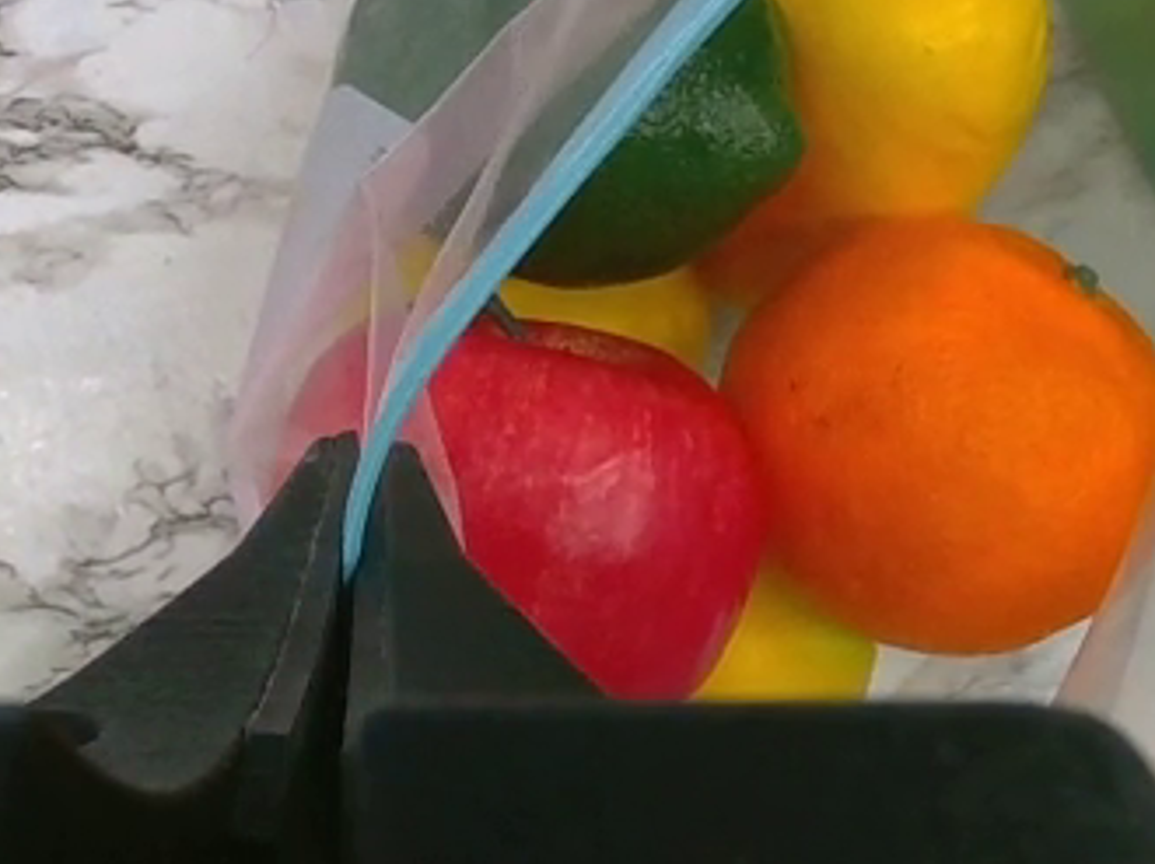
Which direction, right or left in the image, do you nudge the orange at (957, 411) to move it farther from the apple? Right
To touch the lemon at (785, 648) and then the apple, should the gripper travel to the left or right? Left
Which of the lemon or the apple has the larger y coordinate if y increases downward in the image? The lemon
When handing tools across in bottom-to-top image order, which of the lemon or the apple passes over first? The lemon
